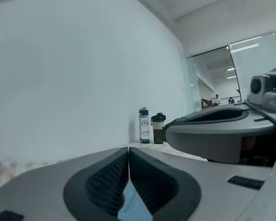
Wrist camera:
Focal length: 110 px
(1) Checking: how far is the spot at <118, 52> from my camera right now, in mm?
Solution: The depth is 789mm.
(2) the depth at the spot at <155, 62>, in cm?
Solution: It's roughly 120.9cm from the lens.
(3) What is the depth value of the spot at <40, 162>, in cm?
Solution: About 40.1cm.
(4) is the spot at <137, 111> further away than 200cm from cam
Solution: no
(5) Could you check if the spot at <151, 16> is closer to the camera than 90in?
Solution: yes
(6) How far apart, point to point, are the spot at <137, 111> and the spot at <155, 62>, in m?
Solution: Looks like 0.662m.
